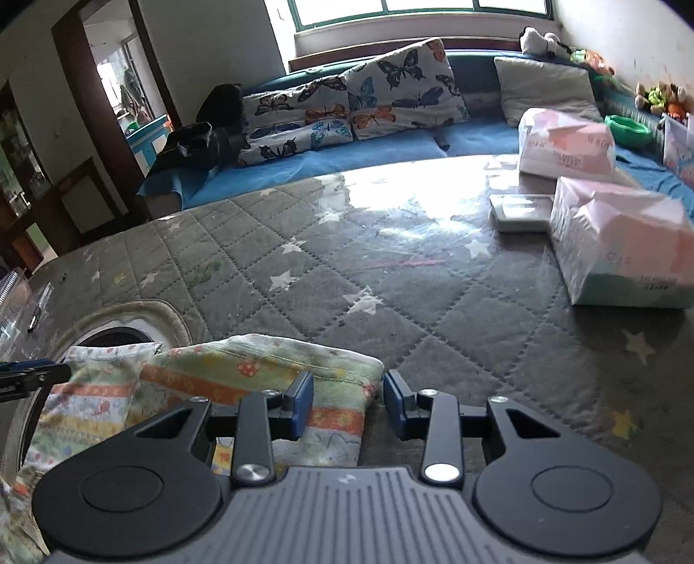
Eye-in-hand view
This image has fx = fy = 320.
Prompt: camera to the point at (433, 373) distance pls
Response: About 16.5cm from the camera.

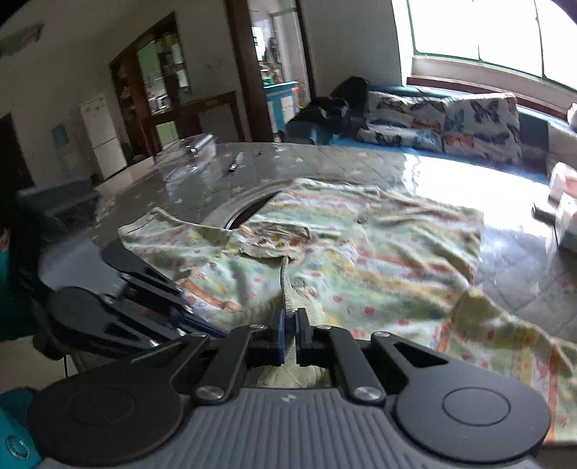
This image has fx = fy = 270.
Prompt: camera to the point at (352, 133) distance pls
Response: About 171.8cm from the camera.

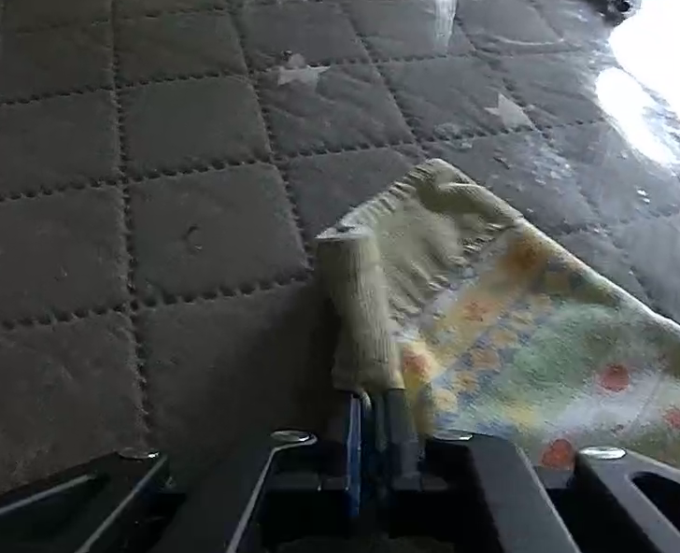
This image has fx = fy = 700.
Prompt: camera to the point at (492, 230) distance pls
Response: About 21.7cm from the camera.

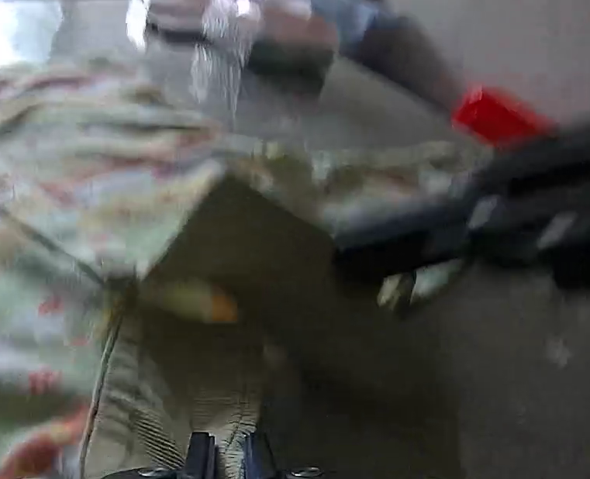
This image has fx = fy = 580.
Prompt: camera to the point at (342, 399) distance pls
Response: About 21.3cm from the camera.

